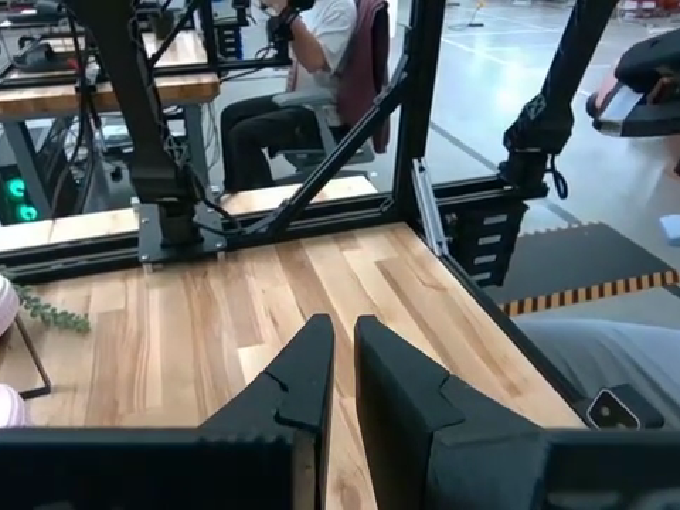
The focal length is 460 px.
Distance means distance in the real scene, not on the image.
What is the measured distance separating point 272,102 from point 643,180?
8.188ft

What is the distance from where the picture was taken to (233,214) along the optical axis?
0.773 metres

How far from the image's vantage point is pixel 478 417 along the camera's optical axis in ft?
0.206

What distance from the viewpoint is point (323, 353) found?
0.084m

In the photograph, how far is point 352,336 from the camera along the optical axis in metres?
0.567

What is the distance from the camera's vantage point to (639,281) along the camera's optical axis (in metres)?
2.187

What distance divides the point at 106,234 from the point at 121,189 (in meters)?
2.089

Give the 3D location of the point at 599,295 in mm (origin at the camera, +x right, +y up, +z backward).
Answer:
(1162, -182, -2134)

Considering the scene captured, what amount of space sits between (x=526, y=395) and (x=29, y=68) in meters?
1.926

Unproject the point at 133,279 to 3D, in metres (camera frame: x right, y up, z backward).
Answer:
(-0.298, -0.036, -0.642)

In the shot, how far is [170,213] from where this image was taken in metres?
0.649

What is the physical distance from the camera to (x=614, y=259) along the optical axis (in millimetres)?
2289

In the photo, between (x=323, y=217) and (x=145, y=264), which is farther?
(x=323, y=217)

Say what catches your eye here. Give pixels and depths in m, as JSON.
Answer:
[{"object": "person", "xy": [305, 85], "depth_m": 2.059}]

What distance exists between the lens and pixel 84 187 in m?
2.341

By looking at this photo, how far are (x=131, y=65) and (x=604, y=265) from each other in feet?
7.545

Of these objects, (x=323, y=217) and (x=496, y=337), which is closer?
(x=496, y=337)

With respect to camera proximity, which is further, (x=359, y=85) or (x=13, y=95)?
(x=359, y=85)
